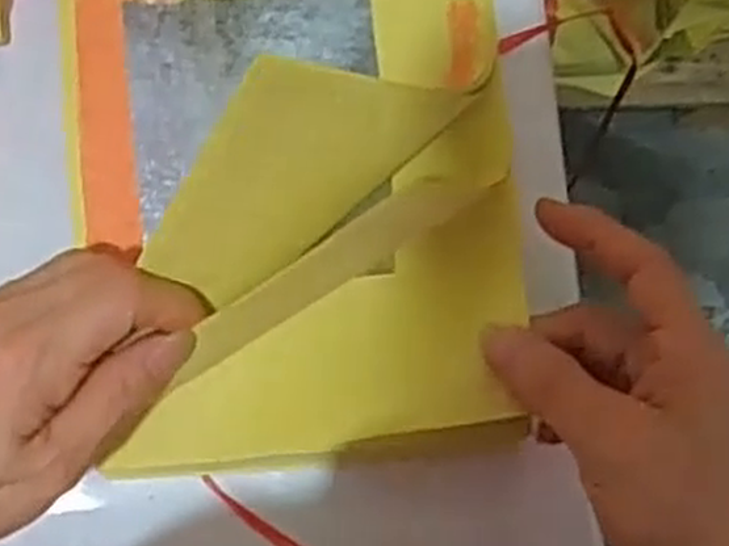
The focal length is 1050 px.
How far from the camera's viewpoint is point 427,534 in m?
0.409

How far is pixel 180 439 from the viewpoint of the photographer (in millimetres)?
370

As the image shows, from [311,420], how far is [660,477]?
11.7 cm

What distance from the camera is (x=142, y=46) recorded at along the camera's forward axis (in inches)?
15.05

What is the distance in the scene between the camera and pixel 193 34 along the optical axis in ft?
1.267

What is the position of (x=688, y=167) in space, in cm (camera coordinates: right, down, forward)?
(41.1, -13.6, 139.0)

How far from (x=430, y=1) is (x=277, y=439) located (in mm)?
168

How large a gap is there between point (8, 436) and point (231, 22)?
17.9 centimetres

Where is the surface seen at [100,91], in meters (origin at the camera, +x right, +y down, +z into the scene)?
(-0.097, -0.067, 0.377)

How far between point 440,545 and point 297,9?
0.210m

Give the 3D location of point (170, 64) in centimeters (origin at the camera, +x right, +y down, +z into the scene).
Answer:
(-7.2, -7.7, 38.2)

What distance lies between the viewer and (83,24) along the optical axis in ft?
1.251

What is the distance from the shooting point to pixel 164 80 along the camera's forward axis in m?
0.381

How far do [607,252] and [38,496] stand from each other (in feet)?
0.625

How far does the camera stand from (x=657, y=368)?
0.322 meters

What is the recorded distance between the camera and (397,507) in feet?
1.345

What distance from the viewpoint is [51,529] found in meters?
0.387

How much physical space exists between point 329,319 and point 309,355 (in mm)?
14
